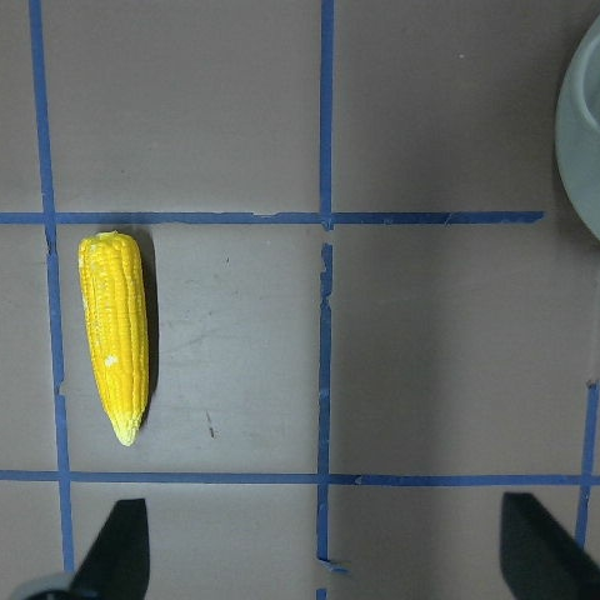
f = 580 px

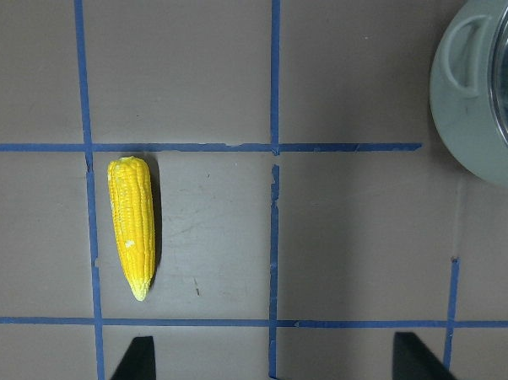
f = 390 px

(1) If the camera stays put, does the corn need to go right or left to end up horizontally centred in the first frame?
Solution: Right.
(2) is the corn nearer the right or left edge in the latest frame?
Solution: Left.
